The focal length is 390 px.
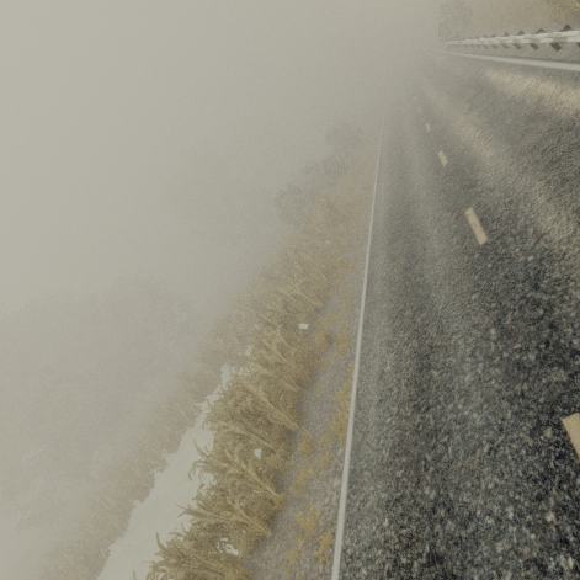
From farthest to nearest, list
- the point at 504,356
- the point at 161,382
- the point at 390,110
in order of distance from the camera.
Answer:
the point at 161,382
the point at 390,110
the point at 504,356

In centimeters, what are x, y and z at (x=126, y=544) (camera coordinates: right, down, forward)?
(-737, 1130, 1853)

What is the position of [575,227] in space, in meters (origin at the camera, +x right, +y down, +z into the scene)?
(4.10, -0.93, 5.77)

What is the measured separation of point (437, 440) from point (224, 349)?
62.2ft

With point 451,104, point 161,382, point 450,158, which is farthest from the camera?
point 161,382

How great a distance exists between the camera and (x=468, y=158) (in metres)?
11.0

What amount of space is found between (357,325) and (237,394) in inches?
144

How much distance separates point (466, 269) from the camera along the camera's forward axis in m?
7.48

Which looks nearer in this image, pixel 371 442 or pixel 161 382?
pixel 371 442

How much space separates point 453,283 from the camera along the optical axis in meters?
7.52

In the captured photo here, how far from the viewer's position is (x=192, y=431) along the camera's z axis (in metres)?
21.4

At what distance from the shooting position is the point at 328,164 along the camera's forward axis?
32.1 meters

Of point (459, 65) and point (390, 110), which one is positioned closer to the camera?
point (459, 65)

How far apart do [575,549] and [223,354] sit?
17.6 m

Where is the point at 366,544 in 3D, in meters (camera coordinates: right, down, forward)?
(0.98, 3.27, 5.49)

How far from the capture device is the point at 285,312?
15.2 m

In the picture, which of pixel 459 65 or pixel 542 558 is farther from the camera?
pixel 459 65

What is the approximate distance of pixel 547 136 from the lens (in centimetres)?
818
